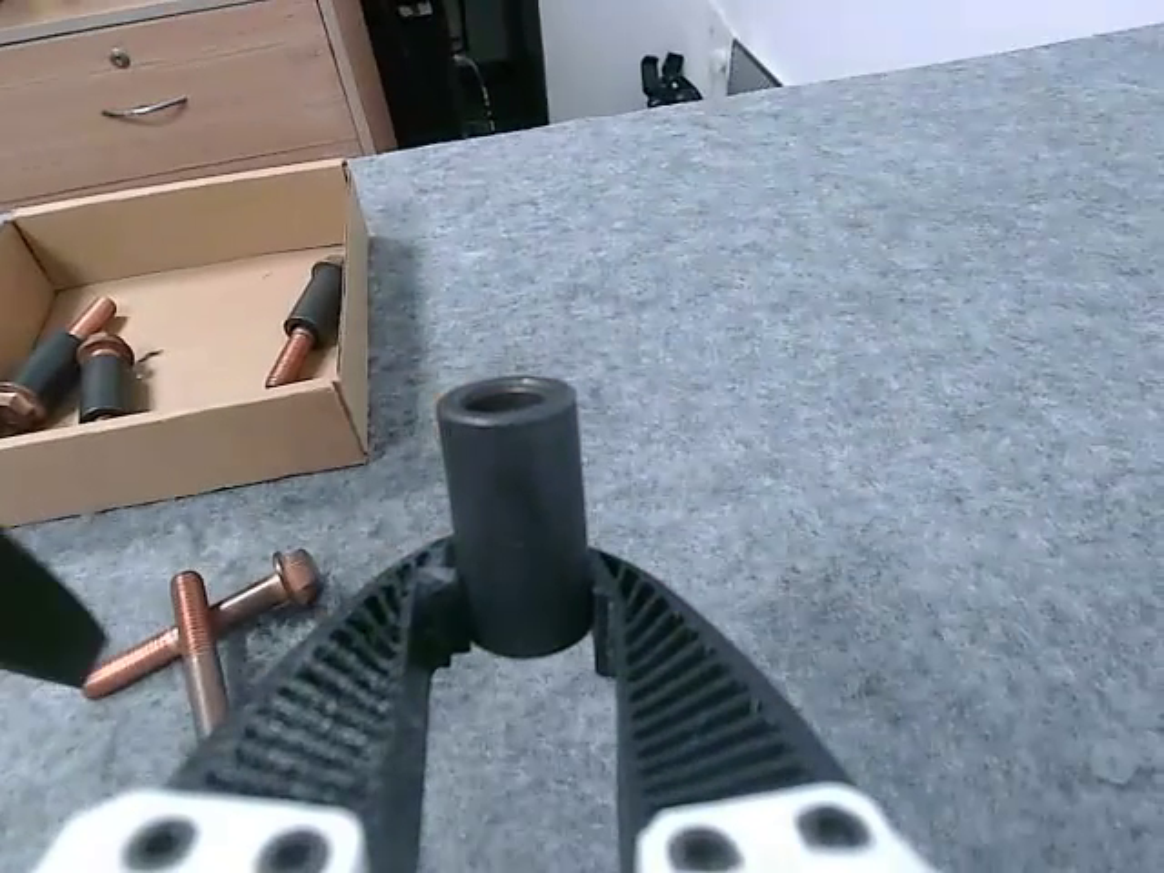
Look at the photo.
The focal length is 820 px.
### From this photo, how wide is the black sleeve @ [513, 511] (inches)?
0.8 in.

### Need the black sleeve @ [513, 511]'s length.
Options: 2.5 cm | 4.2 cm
4.2 cm

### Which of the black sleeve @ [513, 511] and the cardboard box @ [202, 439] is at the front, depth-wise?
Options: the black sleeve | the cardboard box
the black sleeve

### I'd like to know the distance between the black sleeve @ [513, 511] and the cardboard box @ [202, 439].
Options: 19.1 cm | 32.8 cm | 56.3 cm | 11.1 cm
19.1 cm

